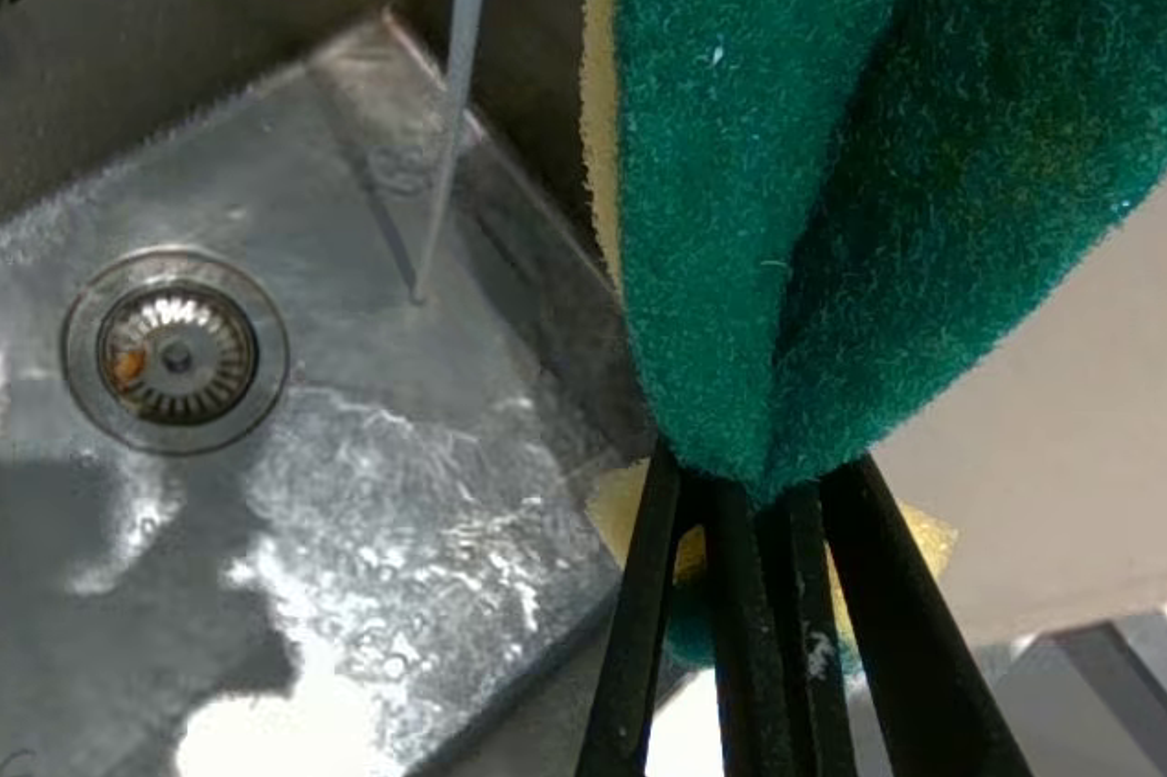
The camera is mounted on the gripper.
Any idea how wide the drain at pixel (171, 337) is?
11.4 centimeters
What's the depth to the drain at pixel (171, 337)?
64.7 centimeters
